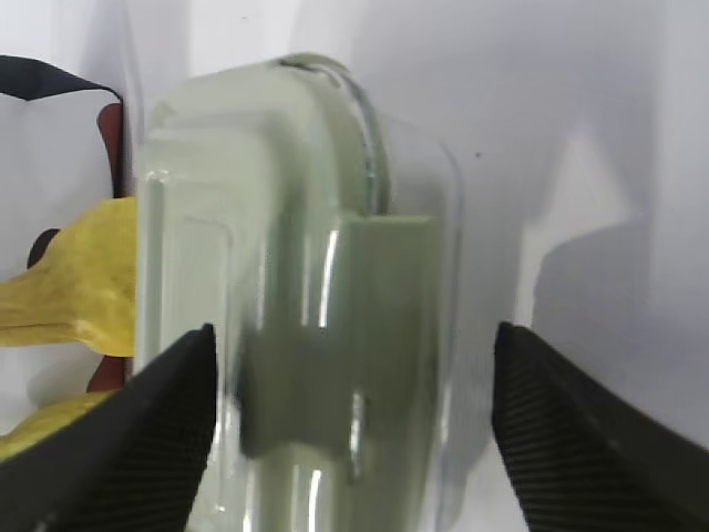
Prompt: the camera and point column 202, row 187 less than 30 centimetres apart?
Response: yes

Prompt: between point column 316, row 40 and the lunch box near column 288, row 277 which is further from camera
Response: point column 316, row 40

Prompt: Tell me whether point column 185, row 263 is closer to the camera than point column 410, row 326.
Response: no

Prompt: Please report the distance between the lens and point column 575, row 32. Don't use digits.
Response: twelve centimetres

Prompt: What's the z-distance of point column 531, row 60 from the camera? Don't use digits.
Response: thirteen centimetres

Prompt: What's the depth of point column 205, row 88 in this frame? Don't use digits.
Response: fourteen centimetres

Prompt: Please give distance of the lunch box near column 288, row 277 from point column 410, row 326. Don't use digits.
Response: three centimetres

